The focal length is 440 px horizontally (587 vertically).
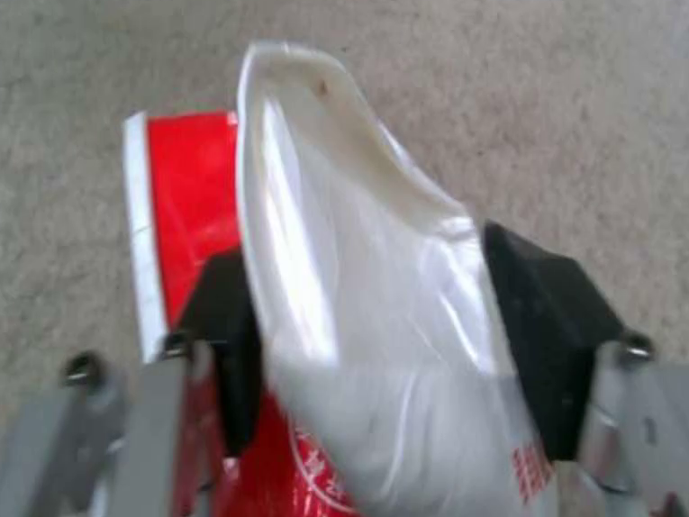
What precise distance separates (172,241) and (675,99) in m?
0.206

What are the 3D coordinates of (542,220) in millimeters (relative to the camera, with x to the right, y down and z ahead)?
(71, -10, 157)

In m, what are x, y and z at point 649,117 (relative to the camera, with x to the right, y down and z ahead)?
(0.127, -0.044, 0.178)

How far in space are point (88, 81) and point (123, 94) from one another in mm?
14

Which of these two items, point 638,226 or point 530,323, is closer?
point 530,323

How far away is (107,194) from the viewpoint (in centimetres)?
14.5

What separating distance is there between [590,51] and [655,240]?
69 mm

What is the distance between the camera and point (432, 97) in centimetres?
17.0

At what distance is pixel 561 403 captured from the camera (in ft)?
0.303

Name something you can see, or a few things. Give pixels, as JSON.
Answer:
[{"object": "red-and-white wrapper", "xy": [346, 310]}]

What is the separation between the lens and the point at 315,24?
0.176 metres

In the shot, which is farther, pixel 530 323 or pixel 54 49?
pixel 54 49

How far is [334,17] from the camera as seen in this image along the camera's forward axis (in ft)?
0.584

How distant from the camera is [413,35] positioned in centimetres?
17.9

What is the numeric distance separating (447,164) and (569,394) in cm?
8.4

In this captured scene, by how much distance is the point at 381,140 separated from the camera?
14.2 centimetres

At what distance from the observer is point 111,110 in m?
0.154
